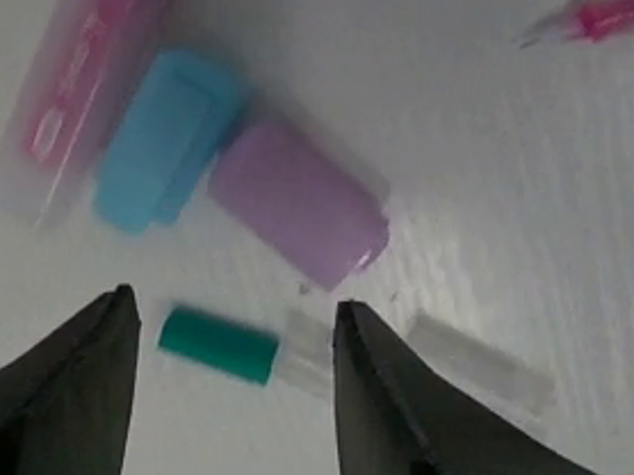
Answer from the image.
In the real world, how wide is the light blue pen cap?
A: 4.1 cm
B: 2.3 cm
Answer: B
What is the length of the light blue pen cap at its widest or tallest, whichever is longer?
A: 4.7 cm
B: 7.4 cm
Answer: A
